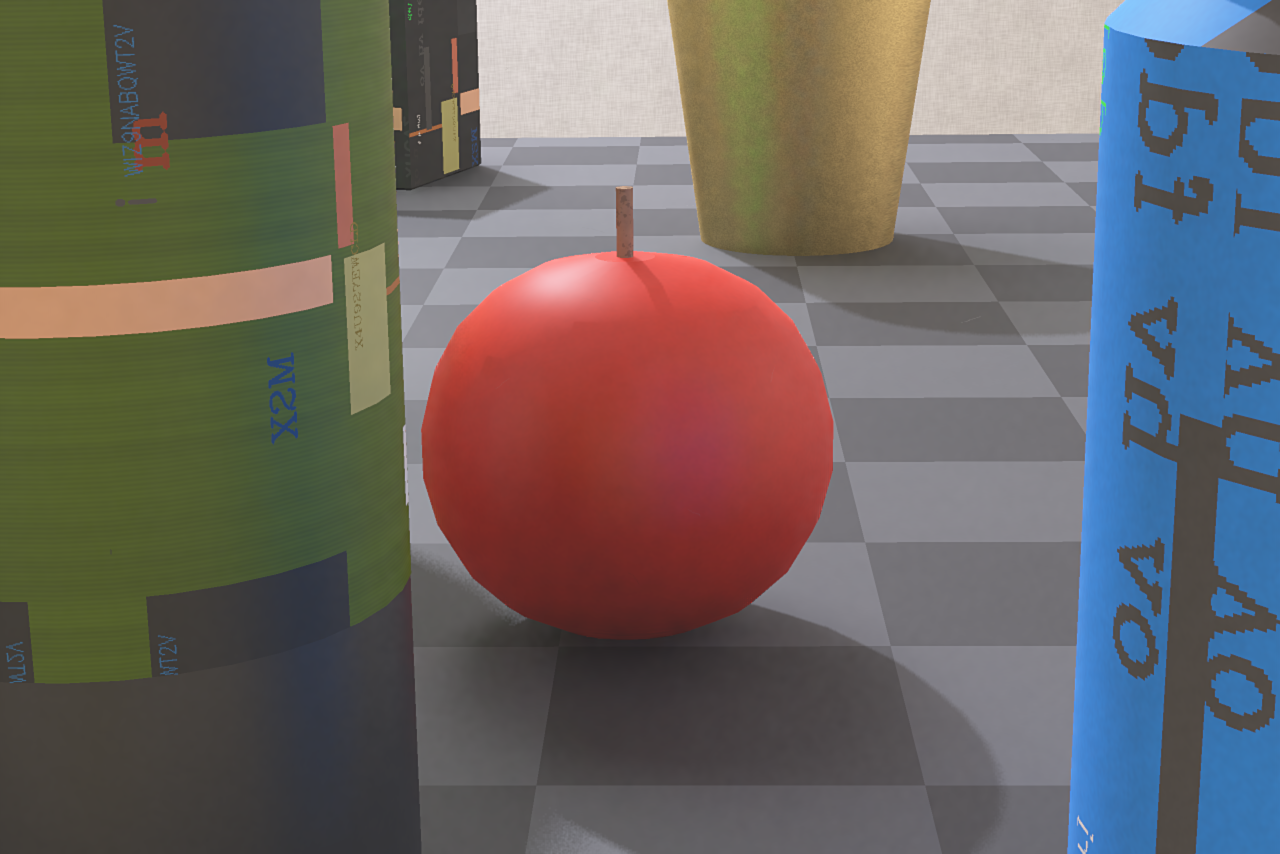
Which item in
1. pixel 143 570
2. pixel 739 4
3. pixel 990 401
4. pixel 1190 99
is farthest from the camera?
pixel 739 4

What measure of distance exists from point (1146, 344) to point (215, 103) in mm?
84

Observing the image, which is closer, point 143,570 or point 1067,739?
point 143,570

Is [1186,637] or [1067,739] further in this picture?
[1067,739]

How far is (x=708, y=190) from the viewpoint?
24.83 inches

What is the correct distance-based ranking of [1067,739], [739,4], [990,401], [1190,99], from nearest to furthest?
1. [1190,99]
2. [1067,739]
3. [990,401]
4. [739,4]

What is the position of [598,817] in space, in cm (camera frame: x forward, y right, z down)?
(26.8, -0.5, 4.8)

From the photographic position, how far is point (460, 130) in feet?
2.56

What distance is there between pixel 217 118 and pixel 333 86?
0.045ft

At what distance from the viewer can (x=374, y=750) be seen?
225mm

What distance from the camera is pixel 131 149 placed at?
19.3 cm

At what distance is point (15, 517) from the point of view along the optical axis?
201 mm

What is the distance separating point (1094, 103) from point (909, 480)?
10.004ft

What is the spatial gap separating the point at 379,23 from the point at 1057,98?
3211 millimetres

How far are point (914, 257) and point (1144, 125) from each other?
1.454 ft

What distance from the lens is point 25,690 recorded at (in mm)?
205

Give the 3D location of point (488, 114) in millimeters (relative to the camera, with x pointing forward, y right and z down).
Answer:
(3060, -212, -437)

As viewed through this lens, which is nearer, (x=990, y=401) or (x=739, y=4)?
(x=990, y=401)

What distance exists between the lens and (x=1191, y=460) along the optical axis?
0.577ft

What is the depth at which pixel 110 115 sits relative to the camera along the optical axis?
0.19m

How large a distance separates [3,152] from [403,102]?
1.812ft

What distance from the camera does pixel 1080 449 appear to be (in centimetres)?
42.5

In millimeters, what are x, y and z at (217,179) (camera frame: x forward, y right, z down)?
(198, -38, -22)
